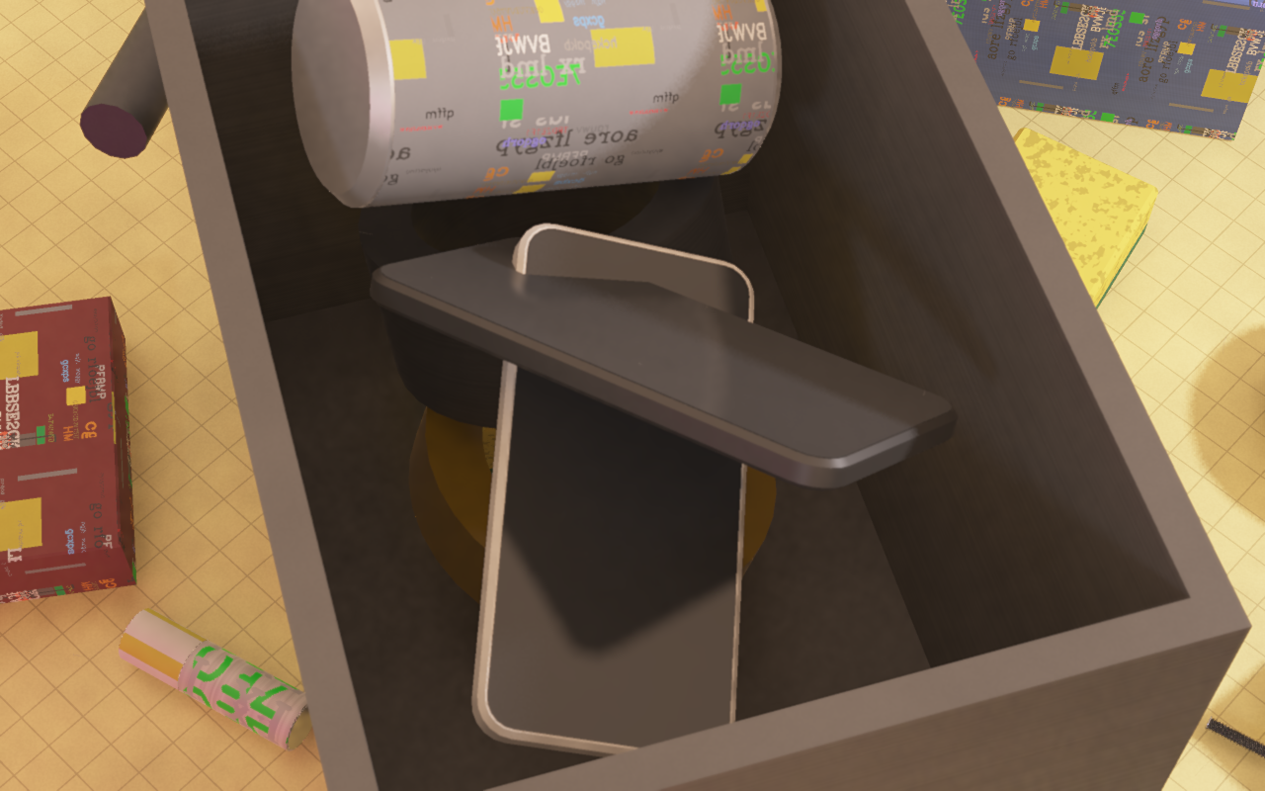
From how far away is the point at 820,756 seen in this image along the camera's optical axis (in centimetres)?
46.4

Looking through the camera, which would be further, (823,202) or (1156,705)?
(823,202)

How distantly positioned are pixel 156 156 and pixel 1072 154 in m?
0.338

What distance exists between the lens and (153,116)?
26.83 inches

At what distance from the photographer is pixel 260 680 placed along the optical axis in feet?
2.252

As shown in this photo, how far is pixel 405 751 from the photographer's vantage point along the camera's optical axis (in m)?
0.690

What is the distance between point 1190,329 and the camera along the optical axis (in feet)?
2.558

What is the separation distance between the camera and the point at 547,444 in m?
0.564

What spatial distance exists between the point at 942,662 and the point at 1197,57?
253mm

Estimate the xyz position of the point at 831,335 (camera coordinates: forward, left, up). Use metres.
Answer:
(0.727, -0.066, 0.020)

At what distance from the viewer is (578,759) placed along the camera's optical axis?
0.688m

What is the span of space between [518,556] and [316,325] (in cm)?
24.9

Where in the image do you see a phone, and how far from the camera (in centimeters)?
(675, 365), 53.2 centimeters

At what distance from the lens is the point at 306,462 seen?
746mm

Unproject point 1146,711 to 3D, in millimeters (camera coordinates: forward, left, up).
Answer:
(500, -118, -72)

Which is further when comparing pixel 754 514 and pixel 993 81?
pixel 993 81

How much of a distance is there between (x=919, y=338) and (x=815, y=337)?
121 mm

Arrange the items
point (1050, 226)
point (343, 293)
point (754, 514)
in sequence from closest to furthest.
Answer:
point (1050, 226), point (754, 514), point (343, 293)
